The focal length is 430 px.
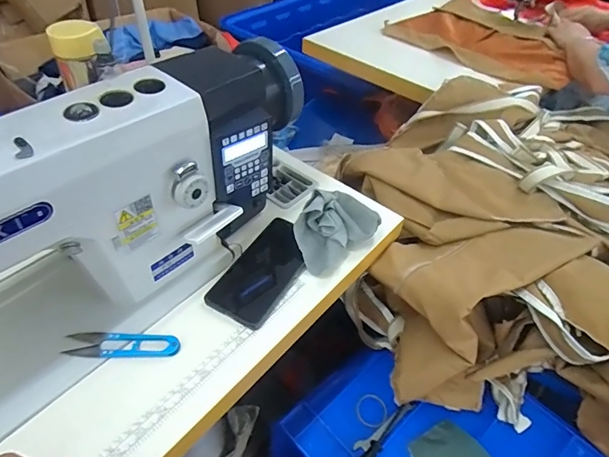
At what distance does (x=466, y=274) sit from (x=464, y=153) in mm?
295

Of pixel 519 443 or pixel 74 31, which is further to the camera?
pixel 519 443

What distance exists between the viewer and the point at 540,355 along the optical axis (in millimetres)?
587

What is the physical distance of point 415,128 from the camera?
0.88 m

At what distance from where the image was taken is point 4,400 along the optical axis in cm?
41.7

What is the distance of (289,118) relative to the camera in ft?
1.83

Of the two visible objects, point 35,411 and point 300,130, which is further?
point 300,130

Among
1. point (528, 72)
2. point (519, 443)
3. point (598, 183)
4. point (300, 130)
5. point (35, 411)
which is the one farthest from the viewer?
point (300, 130)

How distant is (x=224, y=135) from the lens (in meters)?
0.45

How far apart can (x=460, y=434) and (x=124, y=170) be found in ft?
1.99

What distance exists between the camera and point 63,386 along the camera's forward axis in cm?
42.9

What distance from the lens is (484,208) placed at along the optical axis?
684mm

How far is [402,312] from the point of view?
28.82 inches

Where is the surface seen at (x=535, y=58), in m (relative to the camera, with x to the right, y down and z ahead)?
(0.563, -0.414, 1.042)

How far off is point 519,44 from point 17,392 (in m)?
1.26

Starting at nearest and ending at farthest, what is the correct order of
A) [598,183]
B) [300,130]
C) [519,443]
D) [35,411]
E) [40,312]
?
1. [35,411]
2. [40,312]
3. [519,443]
4. [598,183]
5. [300,130]

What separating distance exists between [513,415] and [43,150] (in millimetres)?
718

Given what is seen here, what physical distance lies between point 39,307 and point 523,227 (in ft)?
2.14

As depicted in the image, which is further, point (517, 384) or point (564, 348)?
point (517, 384)

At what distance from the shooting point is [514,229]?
64.1cm

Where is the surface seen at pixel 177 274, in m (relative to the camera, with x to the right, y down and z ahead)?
(-0.158, 0.057, 0.534)

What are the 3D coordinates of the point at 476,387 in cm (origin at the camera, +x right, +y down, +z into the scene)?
(26.7, 24.6, 66.3)

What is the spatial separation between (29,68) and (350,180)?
102.4 centimetres
